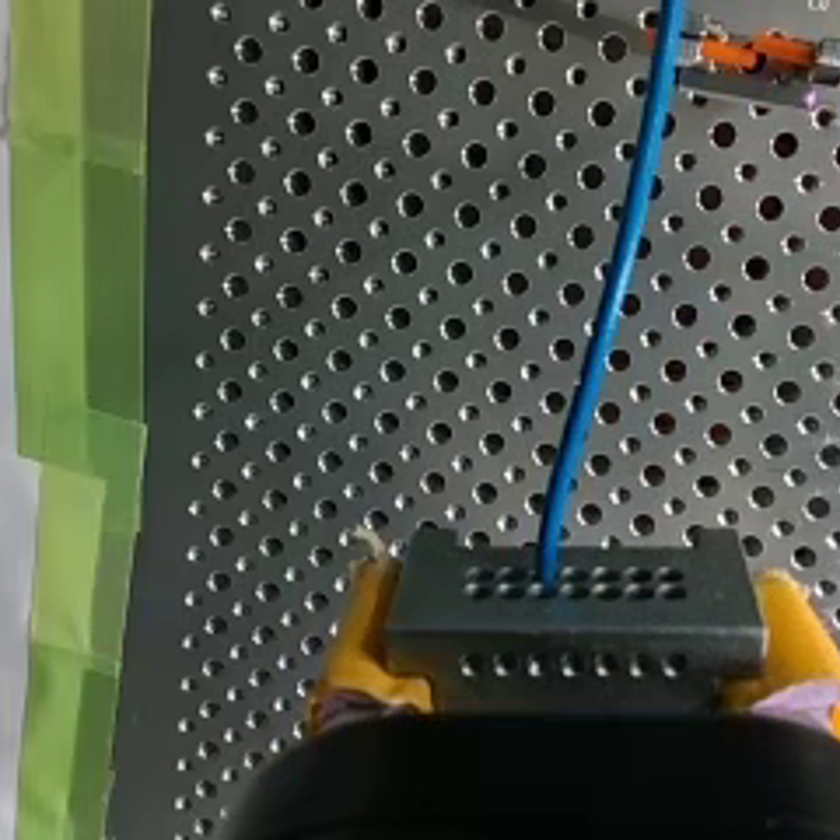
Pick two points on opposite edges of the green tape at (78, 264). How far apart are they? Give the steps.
Physical size: about 4.9 cm
Opposite edges: (19, 420), (141, 420)
Size in pixels = 141 - 19 = 122 px
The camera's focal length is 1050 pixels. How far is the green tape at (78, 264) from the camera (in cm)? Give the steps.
Distance = focal length * physical size / size in pixels = 1050 * 4.9 / 122 = 42.2 cm
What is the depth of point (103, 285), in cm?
38.5
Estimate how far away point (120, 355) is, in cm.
39.3
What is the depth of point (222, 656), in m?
0.430
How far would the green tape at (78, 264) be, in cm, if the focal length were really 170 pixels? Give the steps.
Distance = focal length * physical size / size in pixels = 170 * 4.9 / 122 = 6.8 cm
